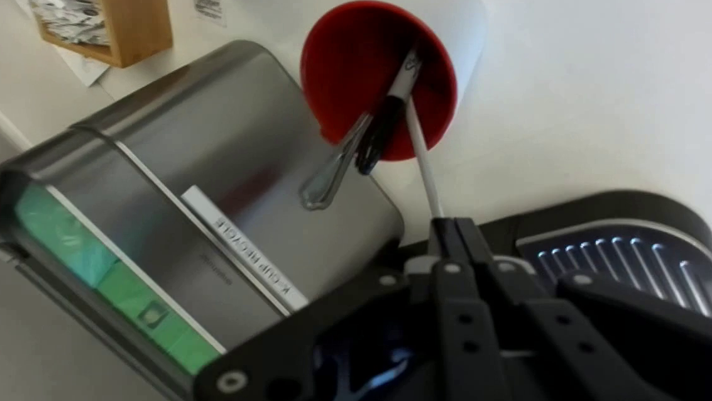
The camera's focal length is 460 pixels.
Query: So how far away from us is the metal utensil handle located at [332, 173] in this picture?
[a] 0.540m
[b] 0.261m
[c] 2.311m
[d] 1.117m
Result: [b] 0.261m
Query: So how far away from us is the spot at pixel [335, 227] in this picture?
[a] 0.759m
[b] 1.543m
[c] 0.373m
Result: [c] 0.373m
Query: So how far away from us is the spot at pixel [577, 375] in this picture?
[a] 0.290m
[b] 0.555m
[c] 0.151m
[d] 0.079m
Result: [d] 0.079m
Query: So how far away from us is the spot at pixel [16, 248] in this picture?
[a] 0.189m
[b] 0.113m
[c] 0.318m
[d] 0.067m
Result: [c] 0.318m
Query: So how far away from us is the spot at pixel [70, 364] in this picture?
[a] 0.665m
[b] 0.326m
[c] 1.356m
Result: [b] 0.326m
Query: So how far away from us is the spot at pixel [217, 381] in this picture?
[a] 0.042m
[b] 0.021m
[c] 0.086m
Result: [c] 0.086m
